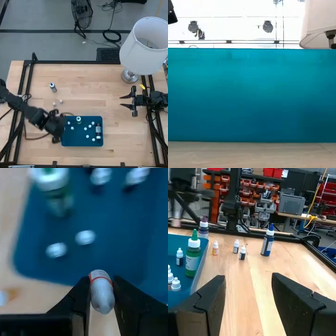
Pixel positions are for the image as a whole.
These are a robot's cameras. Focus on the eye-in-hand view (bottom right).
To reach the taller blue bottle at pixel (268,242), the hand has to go right.
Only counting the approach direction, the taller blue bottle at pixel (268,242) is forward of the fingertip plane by 41.7 cm.
